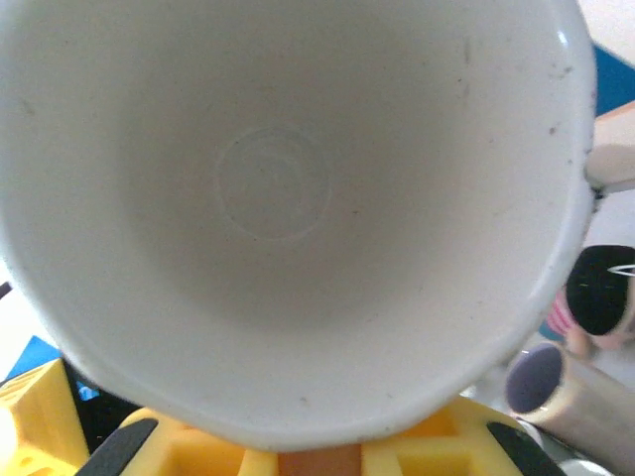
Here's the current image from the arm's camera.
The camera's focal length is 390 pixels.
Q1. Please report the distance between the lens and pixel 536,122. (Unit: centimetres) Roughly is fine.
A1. 6 cm

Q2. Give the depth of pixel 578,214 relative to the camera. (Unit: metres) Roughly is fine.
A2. 0.06 m

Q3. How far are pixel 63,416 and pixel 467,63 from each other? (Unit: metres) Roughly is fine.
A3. 0.20 m

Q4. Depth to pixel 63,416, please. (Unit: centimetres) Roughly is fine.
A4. 16 cm

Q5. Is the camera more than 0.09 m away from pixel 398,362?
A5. no

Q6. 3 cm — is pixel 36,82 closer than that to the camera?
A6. no

